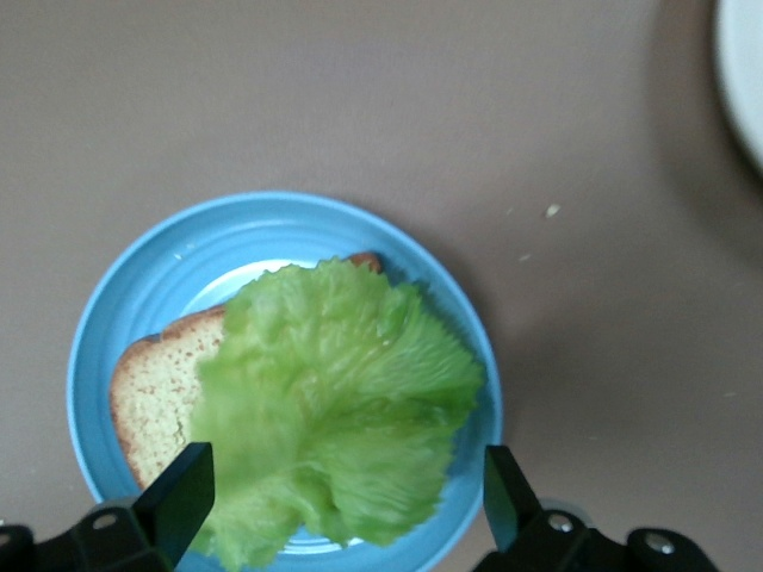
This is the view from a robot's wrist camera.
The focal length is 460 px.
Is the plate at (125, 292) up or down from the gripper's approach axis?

Up.

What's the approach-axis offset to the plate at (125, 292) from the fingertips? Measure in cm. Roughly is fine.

6 centimeters.

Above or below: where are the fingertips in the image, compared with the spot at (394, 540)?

Above.

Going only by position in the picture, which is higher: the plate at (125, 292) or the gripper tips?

The plate at (125, 292).

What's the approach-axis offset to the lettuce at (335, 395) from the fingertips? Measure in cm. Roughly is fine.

2 centimeters.

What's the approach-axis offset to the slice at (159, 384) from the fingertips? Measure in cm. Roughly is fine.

5 centimeters.

